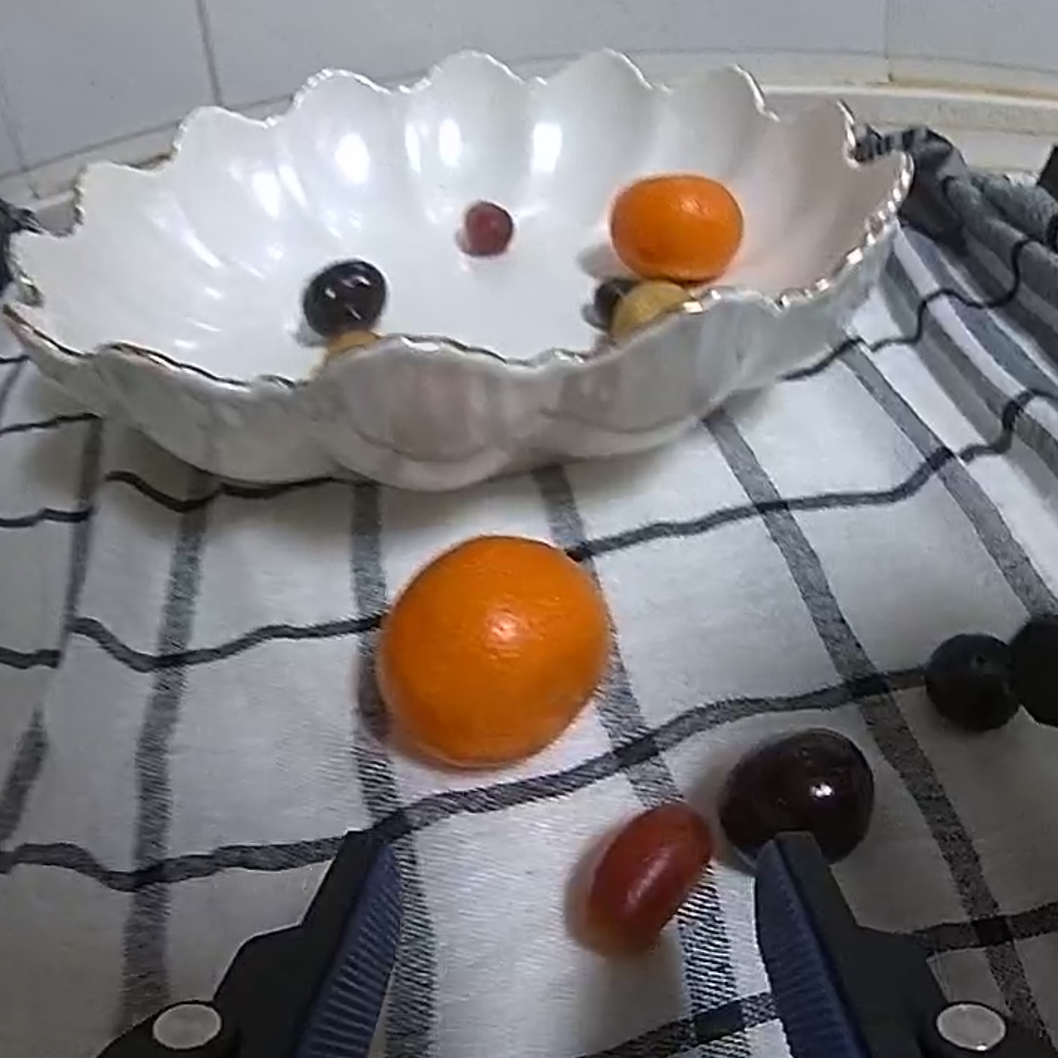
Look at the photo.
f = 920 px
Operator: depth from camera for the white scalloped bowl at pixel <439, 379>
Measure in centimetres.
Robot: About 16.9 centimetres
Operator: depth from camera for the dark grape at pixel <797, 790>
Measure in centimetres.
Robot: About 15.3 centimetres
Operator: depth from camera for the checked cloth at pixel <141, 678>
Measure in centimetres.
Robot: About 20.1 centimetres
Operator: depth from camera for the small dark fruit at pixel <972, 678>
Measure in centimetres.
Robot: About 17.9 centimetres
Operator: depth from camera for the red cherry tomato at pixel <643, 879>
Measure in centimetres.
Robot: About 15.2 centimetres
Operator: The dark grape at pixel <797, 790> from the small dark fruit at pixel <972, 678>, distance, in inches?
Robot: About 2.2 inches
